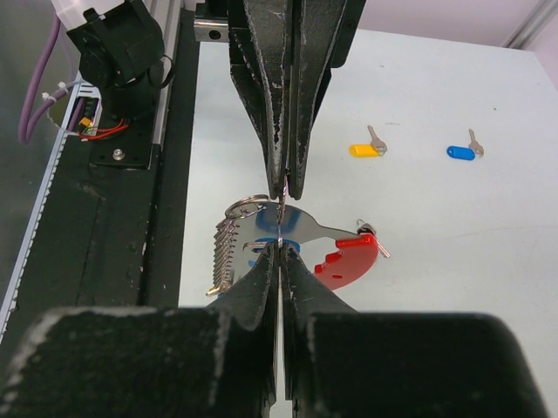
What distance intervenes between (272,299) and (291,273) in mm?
18

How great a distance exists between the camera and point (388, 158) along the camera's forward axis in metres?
0.51

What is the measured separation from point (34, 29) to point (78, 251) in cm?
40.2

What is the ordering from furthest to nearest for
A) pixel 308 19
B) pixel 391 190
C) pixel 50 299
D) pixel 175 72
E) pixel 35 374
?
1. pixel 175 72
2. pixel 391 190
3. pixel 50 299
4. pixel 308 19
5. pixel 35 374

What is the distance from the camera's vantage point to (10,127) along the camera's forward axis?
1.434 feet

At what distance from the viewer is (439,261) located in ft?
1.45

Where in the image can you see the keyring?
(301,222)

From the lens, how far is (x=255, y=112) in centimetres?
15.2

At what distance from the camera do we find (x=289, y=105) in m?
0.13

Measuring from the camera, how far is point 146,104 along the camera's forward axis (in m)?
0.45

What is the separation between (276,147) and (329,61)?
40 mm

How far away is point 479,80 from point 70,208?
71.3 cm

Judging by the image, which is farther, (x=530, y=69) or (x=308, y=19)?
(x=530, y=69)

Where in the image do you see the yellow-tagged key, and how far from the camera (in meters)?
[364, 149], 0.511 meters

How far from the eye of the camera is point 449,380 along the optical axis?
30 millimetres

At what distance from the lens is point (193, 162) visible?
18.00 inches

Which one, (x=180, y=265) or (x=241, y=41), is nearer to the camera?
(x=241, y=41)

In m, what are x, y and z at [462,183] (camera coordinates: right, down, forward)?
(0.272, -0.042, 0.513)

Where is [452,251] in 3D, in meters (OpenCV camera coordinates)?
(0.227, 0.053, 0.453)
